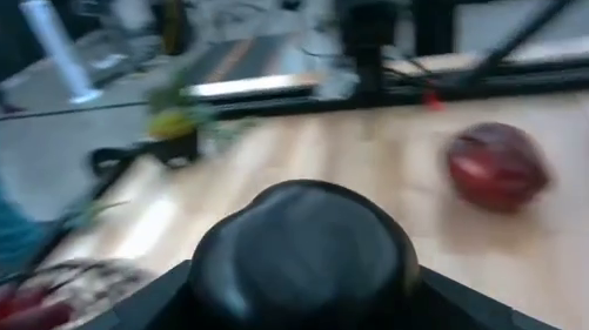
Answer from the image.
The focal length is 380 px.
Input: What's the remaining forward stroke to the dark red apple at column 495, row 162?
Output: 9.0 in
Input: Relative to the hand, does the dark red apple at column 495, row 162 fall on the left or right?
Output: right
